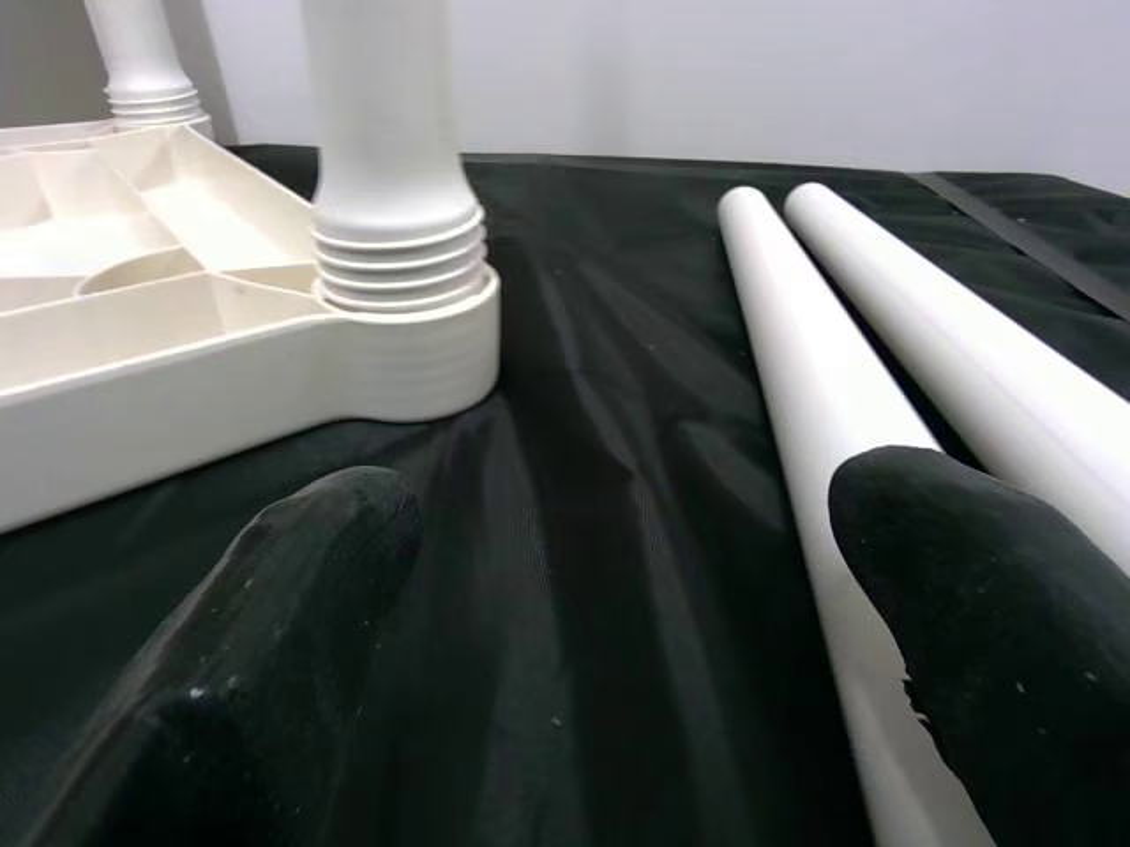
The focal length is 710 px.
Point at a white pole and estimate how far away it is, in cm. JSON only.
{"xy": [1037, 419], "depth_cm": 15.8}
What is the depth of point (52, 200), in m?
0.355
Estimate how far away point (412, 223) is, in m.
0.190
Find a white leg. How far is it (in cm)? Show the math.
Position in the image: (150, 92)
Edges: (108, 80), (177, 57)
Size in the image = √((177 − 108)² + (80 − 57)²) = 73 px
Real size ≈ 4.8 cm
Distance = focal length × real size ÷ size in the image = 710 × 4.8 ÷ 73 = 46.7 cm
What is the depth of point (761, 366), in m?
0.214
